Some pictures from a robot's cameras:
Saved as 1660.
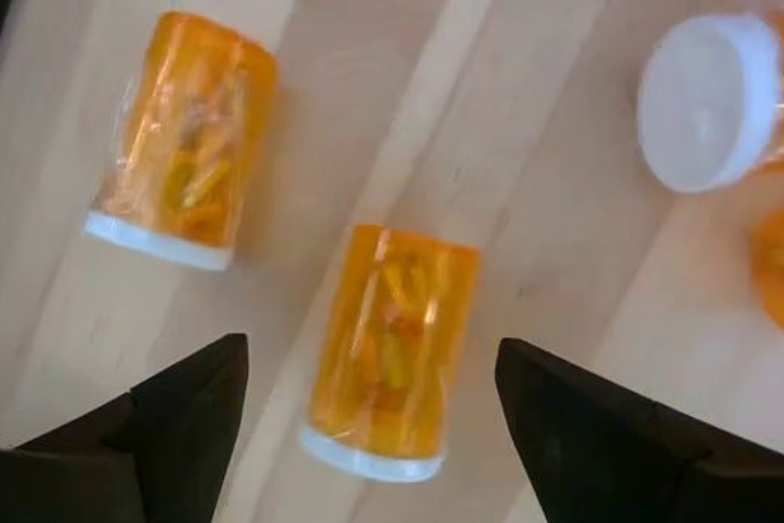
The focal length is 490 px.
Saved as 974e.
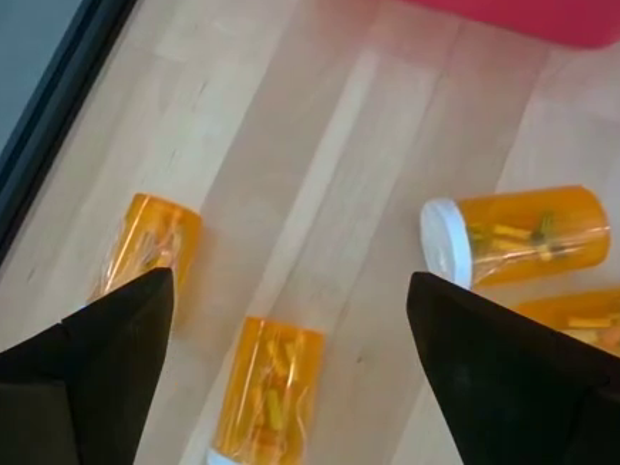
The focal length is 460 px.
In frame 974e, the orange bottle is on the right.
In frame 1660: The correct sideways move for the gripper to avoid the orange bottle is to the right.
